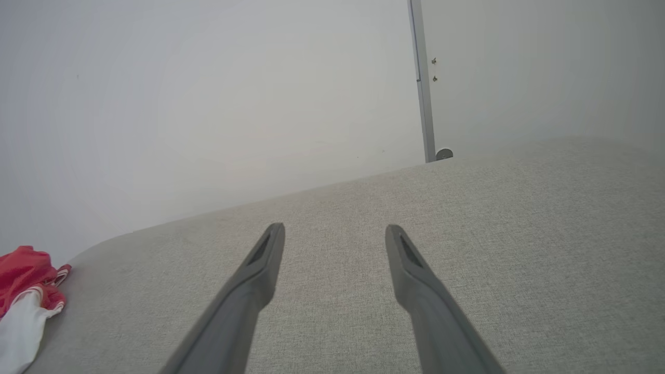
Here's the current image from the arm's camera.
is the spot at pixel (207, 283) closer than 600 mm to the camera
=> Yes.
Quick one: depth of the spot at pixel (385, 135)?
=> The spot at pixel (385, 135) has a depth from the camera of 611 mm.
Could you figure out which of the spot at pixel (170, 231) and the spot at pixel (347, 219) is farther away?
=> As for the spot at pixel (170, 231) and the spot at pixel (347, 219), the farther away is the spot at pixel (170, 231).
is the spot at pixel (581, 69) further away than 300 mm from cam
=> Yes.
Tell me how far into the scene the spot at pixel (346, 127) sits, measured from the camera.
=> The depth of the spot at pixel (346, 127) is 606 mm.
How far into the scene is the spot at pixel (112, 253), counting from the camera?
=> The camera sees the spot at pixel (112, 253) at a depth of 478 mm.
